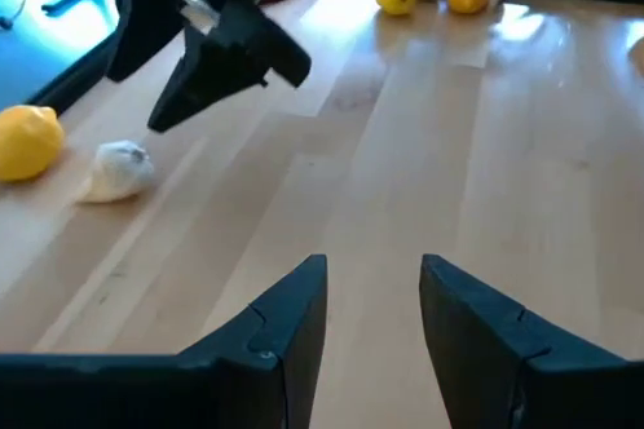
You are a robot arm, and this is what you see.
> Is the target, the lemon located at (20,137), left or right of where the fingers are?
left
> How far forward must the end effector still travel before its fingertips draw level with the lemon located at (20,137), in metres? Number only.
0.225
